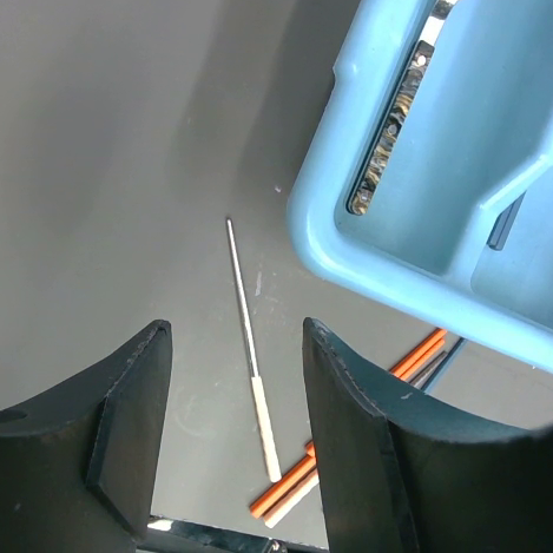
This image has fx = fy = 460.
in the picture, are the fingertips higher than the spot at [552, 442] yes
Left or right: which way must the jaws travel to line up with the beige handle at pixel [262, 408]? right
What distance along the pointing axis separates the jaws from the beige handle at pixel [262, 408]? 4.7 centimetres
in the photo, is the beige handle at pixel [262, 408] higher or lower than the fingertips lower
